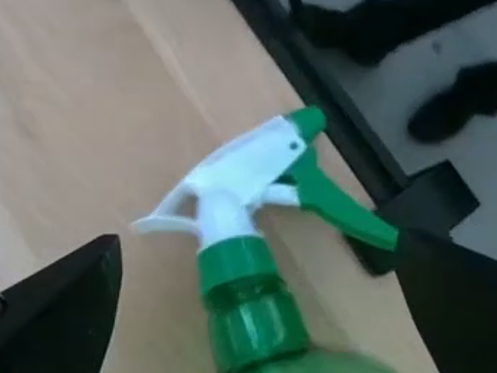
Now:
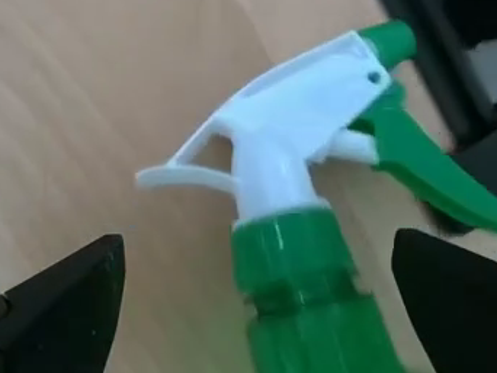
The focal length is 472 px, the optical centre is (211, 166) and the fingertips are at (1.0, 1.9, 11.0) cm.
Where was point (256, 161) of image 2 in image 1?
[211, 208]
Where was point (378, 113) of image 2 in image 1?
[298, 170]
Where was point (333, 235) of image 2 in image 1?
[263, 253]
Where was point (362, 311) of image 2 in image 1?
[285, 303]
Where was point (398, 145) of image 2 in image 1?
[314, 192]
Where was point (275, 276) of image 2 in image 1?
[222, 281]
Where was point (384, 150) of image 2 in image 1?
[303, 195]
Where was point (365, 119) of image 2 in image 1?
[288, 175]
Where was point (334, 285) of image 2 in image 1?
[264, 286]
